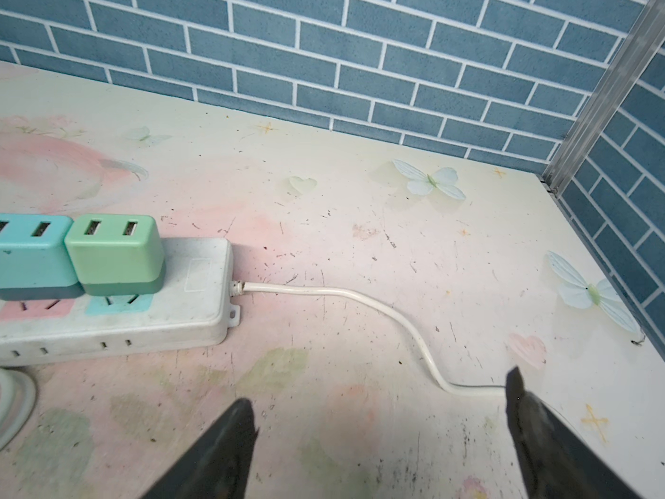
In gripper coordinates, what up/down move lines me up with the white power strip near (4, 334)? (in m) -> down: 0.044 m
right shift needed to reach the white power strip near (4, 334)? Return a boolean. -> false
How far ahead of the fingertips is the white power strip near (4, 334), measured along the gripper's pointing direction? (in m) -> 0.077 m
